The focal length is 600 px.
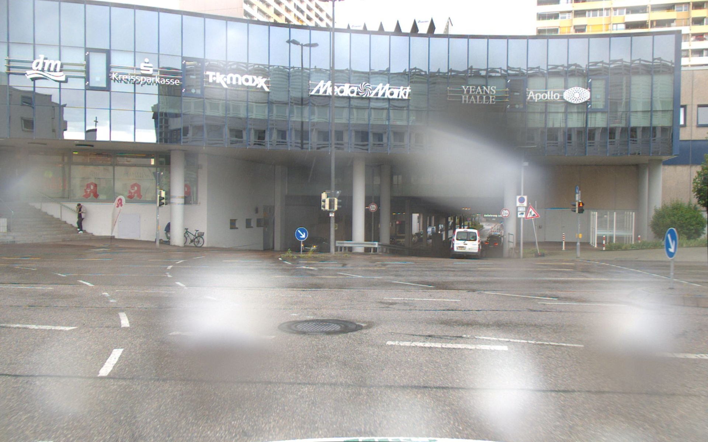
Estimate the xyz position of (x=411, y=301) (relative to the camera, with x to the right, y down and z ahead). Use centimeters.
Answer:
(96, 149, 1101)

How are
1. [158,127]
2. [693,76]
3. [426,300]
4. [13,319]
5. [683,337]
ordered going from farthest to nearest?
[693,76], [158,127], [426,300], [13,319], [683,337]

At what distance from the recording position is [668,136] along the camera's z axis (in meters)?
35.0

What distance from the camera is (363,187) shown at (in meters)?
38.8

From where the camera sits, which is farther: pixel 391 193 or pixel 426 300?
pixel 391 193

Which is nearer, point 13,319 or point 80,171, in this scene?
point 13,319

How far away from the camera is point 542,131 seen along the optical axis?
36.2 m

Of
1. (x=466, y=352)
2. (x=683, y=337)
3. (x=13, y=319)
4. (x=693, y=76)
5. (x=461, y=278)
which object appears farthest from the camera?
(x=693, y=76)

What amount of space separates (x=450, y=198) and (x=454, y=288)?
4259 cm

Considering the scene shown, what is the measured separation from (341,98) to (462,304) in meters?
26.3

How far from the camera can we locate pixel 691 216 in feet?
114

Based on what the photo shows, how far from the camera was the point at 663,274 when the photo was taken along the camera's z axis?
1674 cm

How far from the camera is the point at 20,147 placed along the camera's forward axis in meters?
35.0

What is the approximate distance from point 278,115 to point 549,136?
50.8 feet

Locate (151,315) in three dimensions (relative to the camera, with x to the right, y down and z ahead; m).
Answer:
(-3.38, 1.51, 9.66)

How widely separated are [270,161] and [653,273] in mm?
31991

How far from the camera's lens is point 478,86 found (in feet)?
118

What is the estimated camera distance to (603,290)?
12819mm

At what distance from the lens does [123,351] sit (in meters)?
6.88

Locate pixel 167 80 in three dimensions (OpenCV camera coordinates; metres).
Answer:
(-10.30, -7.00, 31.90)

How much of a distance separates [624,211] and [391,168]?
56.5ft

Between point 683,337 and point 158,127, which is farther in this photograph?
point 158,127

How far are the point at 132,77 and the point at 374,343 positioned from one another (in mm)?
28074
